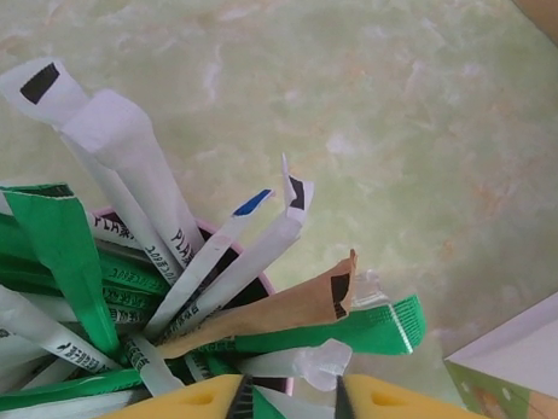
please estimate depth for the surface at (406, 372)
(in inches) About 12.6in
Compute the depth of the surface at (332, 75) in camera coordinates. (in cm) About 33.9cm
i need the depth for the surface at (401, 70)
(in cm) About 34.7cm
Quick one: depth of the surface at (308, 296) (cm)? About 11.8cm
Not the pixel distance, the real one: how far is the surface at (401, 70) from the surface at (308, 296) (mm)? About 272mm
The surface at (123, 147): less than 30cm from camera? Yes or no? Yes
